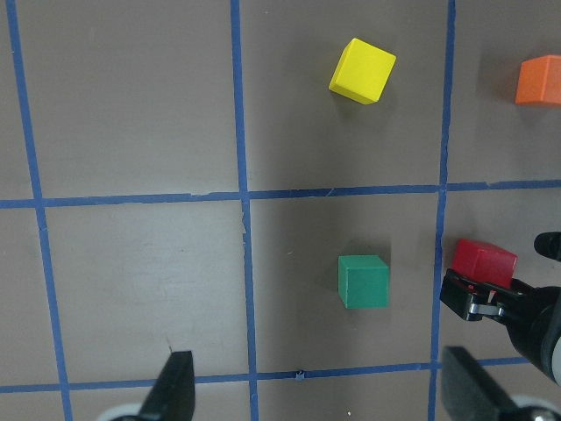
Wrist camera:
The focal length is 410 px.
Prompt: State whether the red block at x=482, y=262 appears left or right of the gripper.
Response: right

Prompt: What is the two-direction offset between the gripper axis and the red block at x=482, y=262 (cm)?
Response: 21.3 to the right, 3.4 down

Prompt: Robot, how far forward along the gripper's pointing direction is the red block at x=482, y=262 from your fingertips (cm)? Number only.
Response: 30.2

